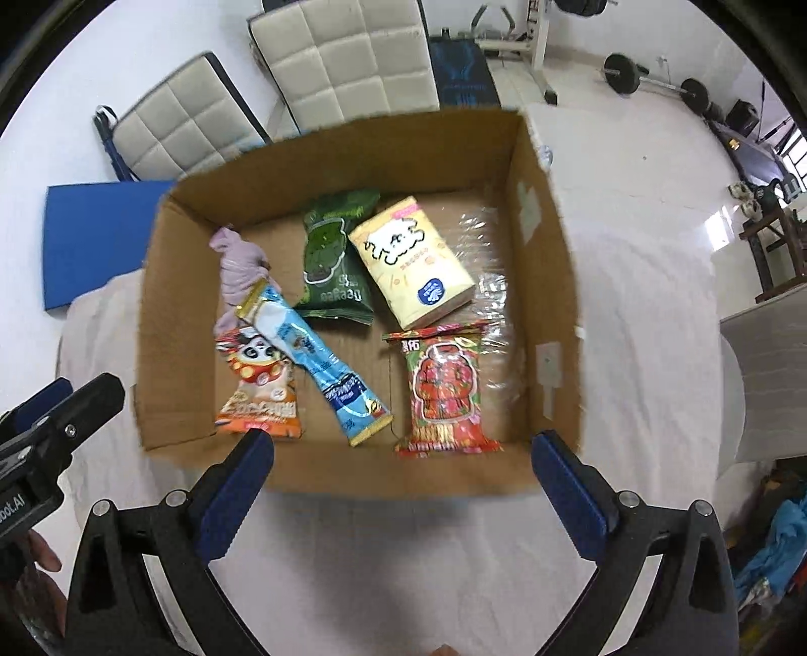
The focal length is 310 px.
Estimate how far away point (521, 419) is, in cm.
22.8
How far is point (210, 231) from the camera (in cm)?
27.6
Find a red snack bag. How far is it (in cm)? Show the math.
Position in the image: (444, 391)
Edge pixels: (445, 337), (449, 451)
Size in the image = sqrt((449 - 445)^2 + (451 - 337)^2) = 114 px
Physical size ≈ 8.1 cm
Distance = focal length * physical size / size in the image = 310 * 8.1 / 114 = 22.0 cm
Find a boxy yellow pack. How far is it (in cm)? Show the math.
Position in the image: (411, 263)
Edge pixels: (377, 284), (446, 243)
Size in the image = sqrt((446 - 377)^2 + (284 - 243)^2) = 80 px
Physical size ≈ 5.7 cm
Distance = focal length * physical size / size in the image = 310 * 5.7 / 80 = 22.1 cm
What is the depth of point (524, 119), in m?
0.17
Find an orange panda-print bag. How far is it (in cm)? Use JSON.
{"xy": [260, 389], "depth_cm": 24.0}
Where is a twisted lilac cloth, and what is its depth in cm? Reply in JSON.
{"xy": [240, 268], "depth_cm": 24.8}
